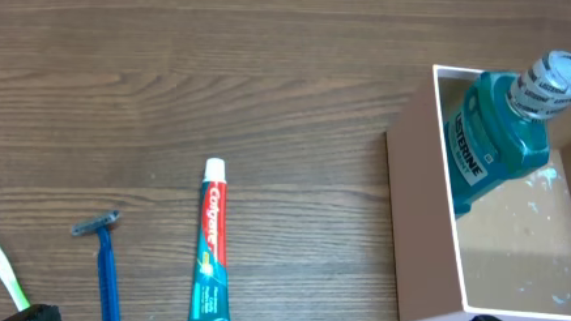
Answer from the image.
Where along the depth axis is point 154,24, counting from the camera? The range from the camera to point 154,24 is 44.6 cm.
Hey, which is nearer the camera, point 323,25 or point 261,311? In the comparison between point 323,25 and point 261,311, the closer to the camera is point 261,311.
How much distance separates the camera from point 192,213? Point 192,213 lies at roughly 36.1 cm from the camera.
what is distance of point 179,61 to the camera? The distance between the camera and point 179,61 comes out to 42.9 cm.
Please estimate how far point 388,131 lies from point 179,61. The vector from point 388,131 to point 179,61 has a length of 21.9 cm.
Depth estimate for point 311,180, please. The z-distance from the camera to point 311,180 is 39.1 cm.
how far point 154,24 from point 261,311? The direct distance between point 154,24 and point 261,311 works out to 31.1 cm.
